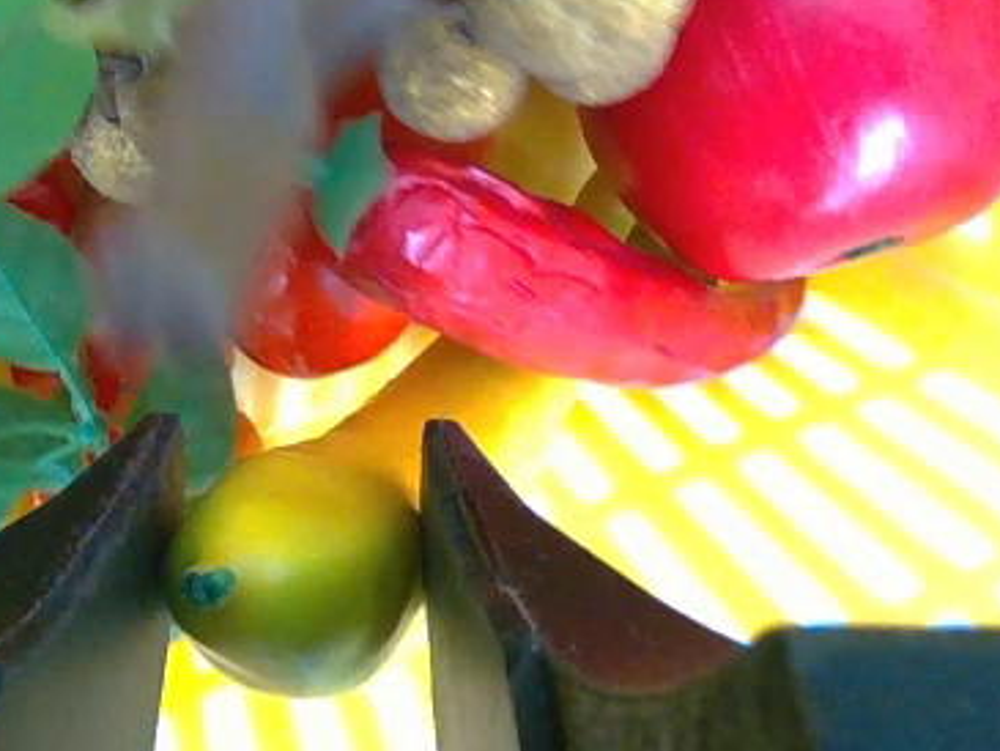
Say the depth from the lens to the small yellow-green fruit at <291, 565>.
approximately 117 millimeters
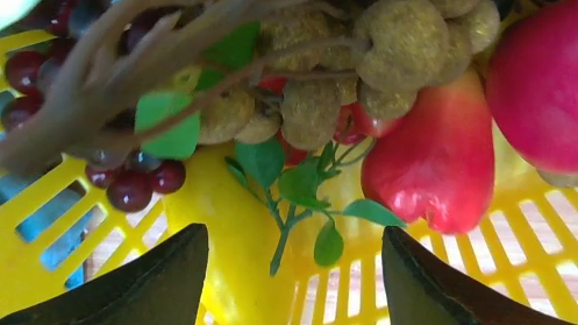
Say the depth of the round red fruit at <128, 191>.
approximately 183 millimeters
